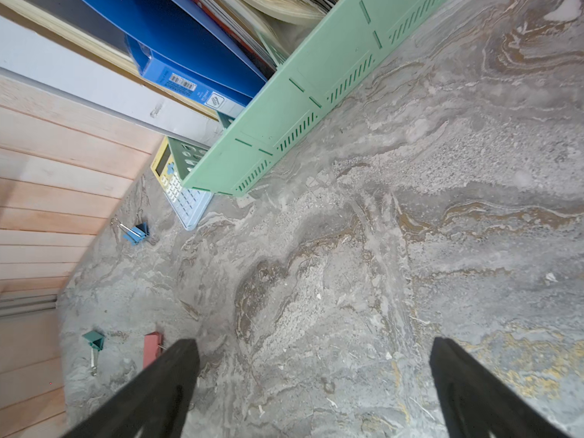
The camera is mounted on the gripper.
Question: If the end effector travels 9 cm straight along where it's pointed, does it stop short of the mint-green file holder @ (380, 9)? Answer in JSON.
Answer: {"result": true}

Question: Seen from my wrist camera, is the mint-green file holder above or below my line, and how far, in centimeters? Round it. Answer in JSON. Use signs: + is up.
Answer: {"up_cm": 13}

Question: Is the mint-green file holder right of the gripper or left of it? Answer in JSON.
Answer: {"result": "right"}

